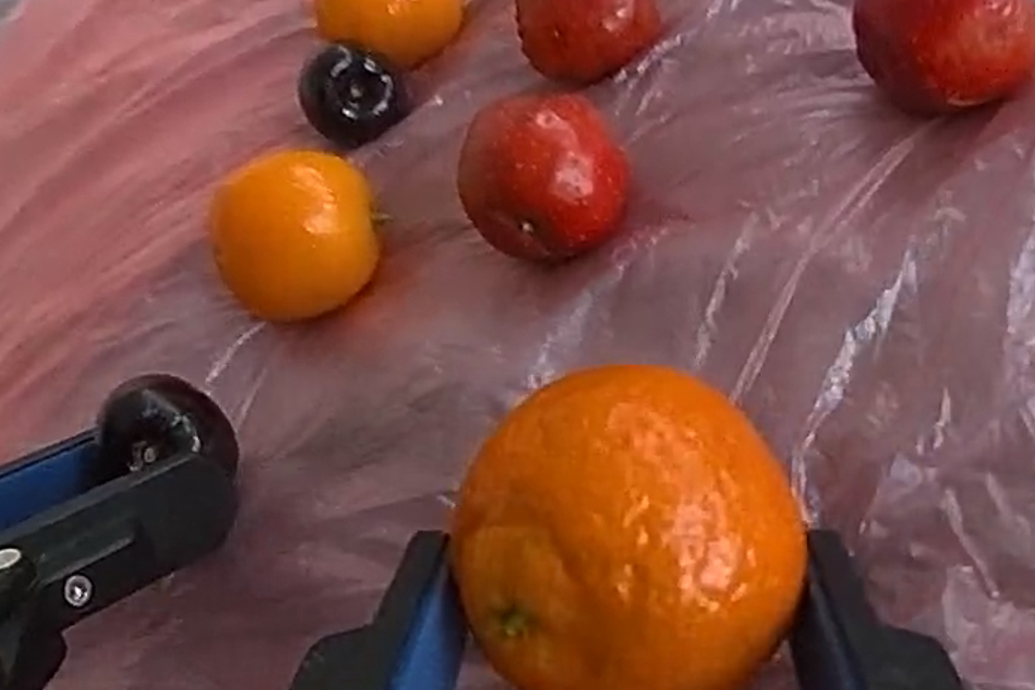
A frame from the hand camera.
Query: Which of the small red fruit near (546,179) or the orange near (630,551) could a straight wire from the camera reach only using the longer length?
A. the orange
B. the small red fruit
Result: B
Query: For the orange near (630,551) and the small red fruit near (546,179) to be equally far from the camera by moving only the orange near (630,551), should the orange near (630,551) go away from the camera or toward the camera?
A. toward the camera
B. away from the camera
Result: B
